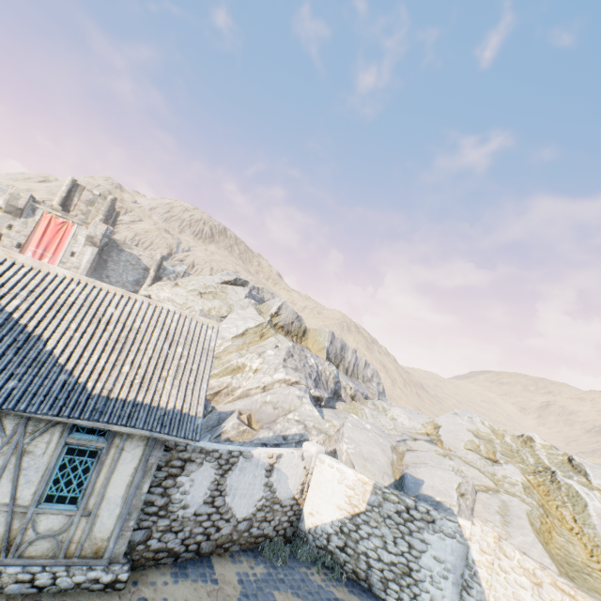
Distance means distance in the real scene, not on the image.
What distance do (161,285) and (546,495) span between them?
1594 inches

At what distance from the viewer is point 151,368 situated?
8.02 meters

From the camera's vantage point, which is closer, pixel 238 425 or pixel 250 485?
pixel 250 485

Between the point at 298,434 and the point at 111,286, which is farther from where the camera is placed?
the point at 298,434

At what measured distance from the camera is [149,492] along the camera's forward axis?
759cm

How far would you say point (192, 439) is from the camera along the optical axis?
7406mm

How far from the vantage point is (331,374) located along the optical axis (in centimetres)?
2725

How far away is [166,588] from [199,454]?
2.90 meters

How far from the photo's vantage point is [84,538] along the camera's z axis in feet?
21.8

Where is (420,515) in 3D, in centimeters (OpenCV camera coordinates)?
(383, 687, 962)

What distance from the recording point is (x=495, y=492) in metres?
12.4

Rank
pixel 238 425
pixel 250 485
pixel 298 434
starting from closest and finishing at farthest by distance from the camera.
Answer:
pixel 250 485, pixel 298 434, pixel 238 425

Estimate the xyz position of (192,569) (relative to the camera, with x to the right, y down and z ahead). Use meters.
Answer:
(-2.90, 7.18, 8.02)

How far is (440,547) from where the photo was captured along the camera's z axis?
9156mm

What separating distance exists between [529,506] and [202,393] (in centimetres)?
1297

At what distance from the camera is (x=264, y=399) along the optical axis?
1895 cm

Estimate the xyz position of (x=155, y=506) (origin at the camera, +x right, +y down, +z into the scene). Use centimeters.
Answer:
(-370, 526, 767)

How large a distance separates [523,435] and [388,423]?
7556mm

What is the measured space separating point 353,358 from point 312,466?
84.7ft

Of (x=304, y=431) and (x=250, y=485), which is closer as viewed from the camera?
(x=250, y=485)

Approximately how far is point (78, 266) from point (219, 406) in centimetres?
2677

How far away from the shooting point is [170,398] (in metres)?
7.79

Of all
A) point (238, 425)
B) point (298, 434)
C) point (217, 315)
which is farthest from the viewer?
point (217, 315)
